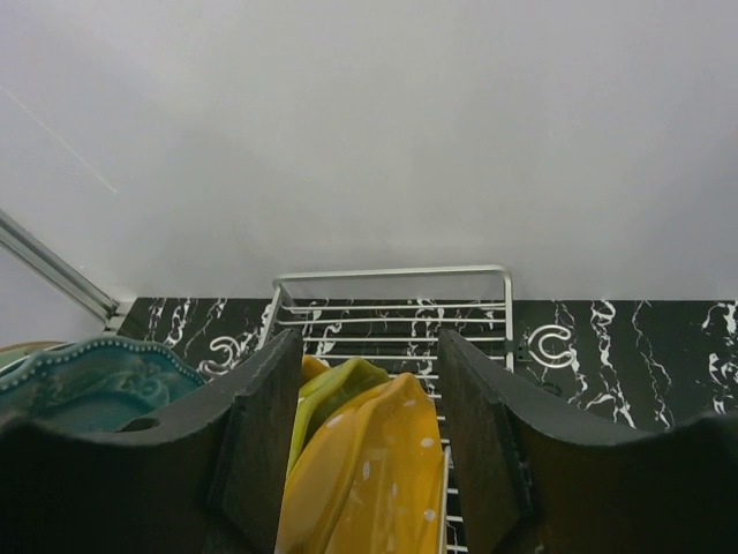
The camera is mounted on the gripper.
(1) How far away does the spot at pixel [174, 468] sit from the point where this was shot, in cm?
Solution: 5.7 centimetres
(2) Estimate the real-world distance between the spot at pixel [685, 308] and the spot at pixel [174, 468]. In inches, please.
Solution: 23.8 inches
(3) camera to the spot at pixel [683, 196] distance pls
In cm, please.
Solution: 41.2 centimetres
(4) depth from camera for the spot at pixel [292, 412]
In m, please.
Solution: 0.135 metres
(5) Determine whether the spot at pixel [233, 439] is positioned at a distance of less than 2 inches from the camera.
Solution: No
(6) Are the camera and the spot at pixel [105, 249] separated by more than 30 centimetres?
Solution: Yes
